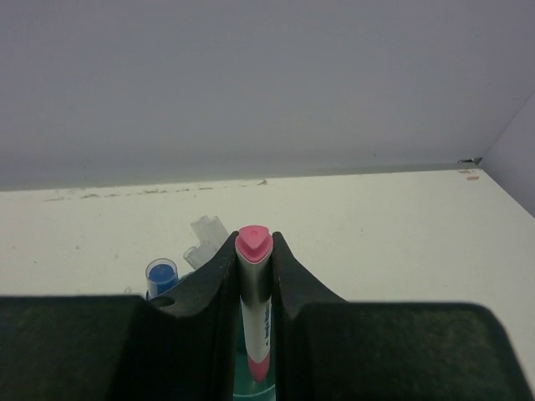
Prompt: How far does the blue marker located at (x=162, y=273) sit to either side of the jaws?
Response: 5.3 centimetres to the left

Prompt: Depth of the blue marker located at (x=162, y=273) from the viewer?
Response: around 18.0 centimetres

Prompt: How far apart are the fingertips and the pink marker located at (x=253, y=241)?
Response: around 3.6 centimetres

